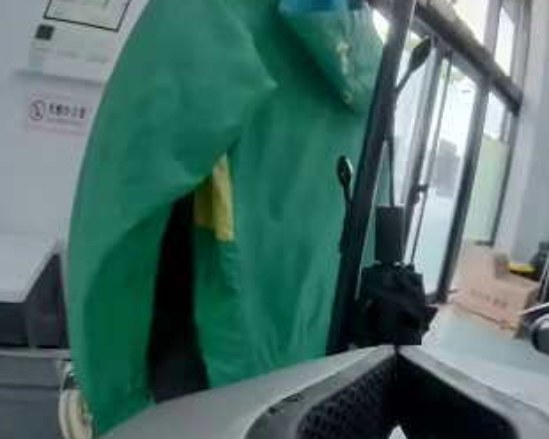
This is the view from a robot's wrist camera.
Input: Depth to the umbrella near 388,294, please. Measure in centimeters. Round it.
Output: 26
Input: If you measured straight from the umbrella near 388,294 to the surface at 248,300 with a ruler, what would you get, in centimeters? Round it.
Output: 17
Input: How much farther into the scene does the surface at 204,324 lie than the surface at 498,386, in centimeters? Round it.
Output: 28
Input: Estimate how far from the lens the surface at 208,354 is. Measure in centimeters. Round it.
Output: 33
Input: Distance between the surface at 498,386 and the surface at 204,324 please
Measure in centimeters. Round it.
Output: 32
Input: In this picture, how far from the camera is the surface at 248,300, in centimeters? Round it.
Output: 34
